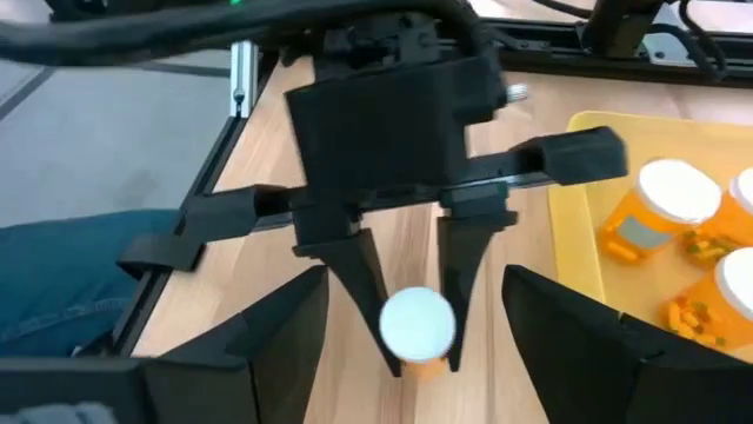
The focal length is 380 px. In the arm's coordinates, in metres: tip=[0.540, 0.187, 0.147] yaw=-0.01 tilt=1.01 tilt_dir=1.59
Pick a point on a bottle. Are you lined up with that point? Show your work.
Bottle: pixel (673, 199)
Going straight down, the gripper lands at: (411, 321)
Error right in the image ~ 0.163 m
Error up in the image ~ 0.094 m
Image right, in the arm's axes = (cos(yaw), sin(yaw)) = (cos(-0.01), sin(-0.01)) = (1.000, -0.010)
Image up, in the arm's axes = (-sin(yaw), cos(yaw)) = (0.010, 1.000)
Move = error right * image right + error up * image up = 0.163 * (1.000, -0.010) + 0.094 * (0.010, 1.000) = (0.164, 0.092) m
New position = tip + move = (0.540, 0.187) + (0.164, 0.092) = (0.704, 0.279) m
Distance to move = sqrt(0.164**2 + 0.092**2) = 0.188 m
Lined up (within 0.02 m)? 0.188 >= 0.02, so no
